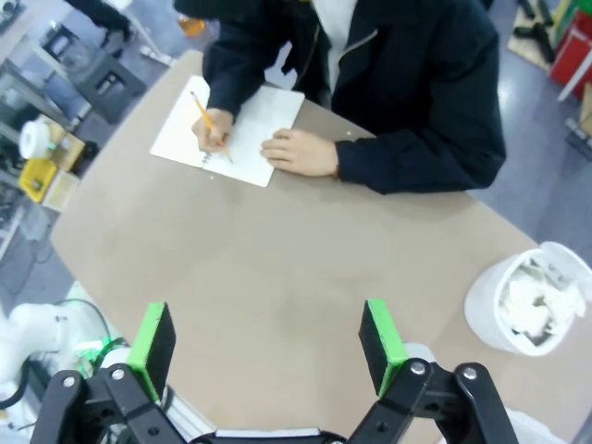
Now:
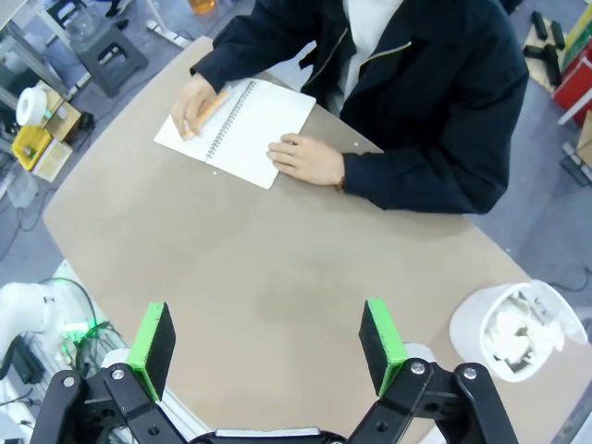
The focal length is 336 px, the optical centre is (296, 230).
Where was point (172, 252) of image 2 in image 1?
[176, 260]
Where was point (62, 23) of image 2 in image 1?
[57, 57]
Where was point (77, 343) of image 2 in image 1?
[92, 362]
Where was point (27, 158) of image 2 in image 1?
[35, 191]
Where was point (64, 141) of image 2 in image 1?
[70, 171]
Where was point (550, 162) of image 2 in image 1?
[555, 140]
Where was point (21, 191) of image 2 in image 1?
[33, 223]
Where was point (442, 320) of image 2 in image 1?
[456, 301]
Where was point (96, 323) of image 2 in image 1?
[110, 340]
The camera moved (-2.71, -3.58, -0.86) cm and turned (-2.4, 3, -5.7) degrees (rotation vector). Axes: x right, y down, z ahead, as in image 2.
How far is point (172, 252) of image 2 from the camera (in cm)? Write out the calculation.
In image 1: (176, 260)
Lens distortion: too large to triangulate
Depth ≈ 59.6 cm
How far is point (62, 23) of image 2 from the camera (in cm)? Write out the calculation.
In image 1: (57, 57)
Lens distortion: too large to triangulate
Depth ≈ 141.6 cm
